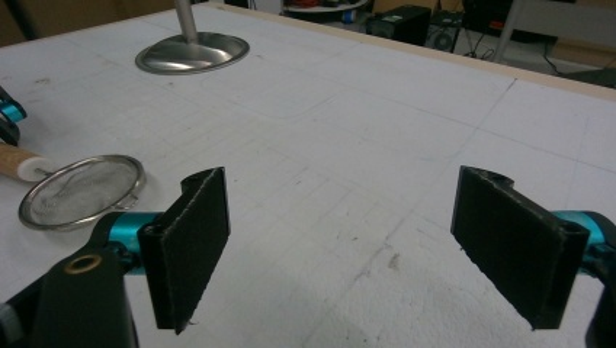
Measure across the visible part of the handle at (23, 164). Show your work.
Physical span ≈ 1.9 cm
Opposite edges: (19, 179), (28, 153)
Apparent span = √((28 - 19)² + (179 - 153)²) = 28 px
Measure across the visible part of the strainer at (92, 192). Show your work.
Physical span ≈ 7.4 cm
Opposite edges: (30, 192), (137, 193)
Apparent span = √((137 - 30)² + (193 - 192)²) = 107 px
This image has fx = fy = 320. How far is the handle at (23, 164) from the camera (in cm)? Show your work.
Distance from the camera = focal length × physical span / apparent span = 320 × 1.9 / 28 = 21.7 cm
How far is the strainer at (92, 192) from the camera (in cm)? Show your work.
Distance from the camera = focal length × physical span / apparent span = 320 × 7.4 / 107 = 22.1 cm
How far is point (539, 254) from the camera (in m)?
0.07
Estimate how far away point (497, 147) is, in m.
0.25
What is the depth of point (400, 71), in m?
0.36
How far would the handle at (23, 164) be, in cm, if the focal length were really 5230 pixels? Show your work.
Distance from the camera = focal length × physical span / apparent span = 5230 × 1.9 / 28 = 354.9 cm
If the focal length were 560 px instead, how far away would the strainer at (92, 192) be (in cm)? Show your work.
Distance from the camera = focal length × physical span / apparent span = 560 × 7.4 / 107 = 38.7 cm
